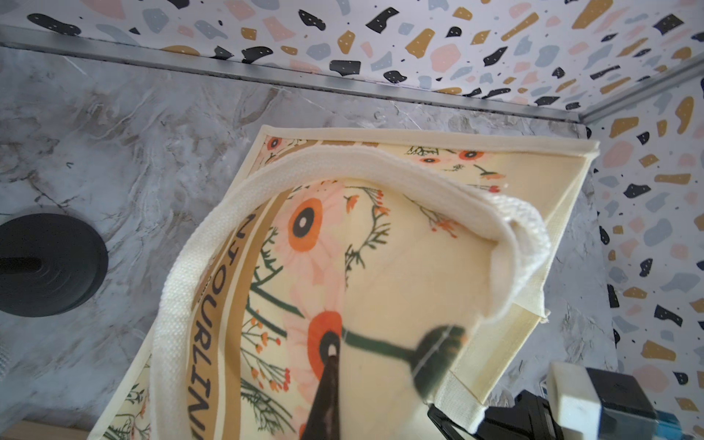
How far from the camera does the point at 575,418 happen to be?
0.504 ft

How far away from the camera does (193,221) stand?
1.134 feet

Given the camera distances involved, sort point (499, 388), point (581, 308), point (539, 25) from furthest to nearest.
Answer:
point (581, 308) → point (499, 388) → point (539, 25)

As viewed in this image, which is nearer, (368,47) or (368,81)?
(368,47)

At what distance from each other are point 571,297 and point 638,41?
46.9 centimetres

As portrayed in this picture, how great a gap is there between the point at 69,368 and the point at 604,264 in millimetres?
1084

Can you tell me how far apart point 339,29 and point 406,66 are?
143 mm

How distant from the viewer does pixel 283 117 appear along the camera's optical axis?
0.396 m

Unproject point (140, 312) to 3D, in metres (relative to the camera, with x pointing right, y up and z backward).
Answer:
(-0.270, -0.101, -0.319)

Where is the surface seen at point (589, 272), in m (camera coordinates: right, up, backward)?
(0.579, -0.095, -0.588)

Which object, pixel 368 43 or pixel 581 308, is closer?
pixel 368 43

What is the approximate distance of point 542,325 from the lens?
1.725ft

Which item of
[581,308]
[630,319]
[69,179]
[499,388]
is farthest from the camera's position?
[630,319]

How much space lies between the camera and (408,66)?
1.440ft

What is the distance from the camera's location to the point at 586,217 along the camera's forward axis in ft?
1.970

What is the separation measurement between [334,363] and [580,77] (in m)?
0.723

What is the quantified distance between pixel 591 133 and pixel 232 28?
880 mm

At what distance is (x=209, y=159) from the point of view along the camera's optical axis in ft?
1.175

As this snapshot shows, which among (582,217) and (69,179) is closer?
(69,179)

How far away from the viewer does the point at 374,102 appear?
44.5cm

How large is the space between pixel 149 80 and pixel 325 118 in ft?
0.823

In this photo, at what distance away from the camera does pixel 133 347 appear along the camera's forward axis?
0.314 meters

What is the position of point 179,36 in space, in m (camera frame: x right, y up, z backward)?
(-0.237, 0.255, -0.347)
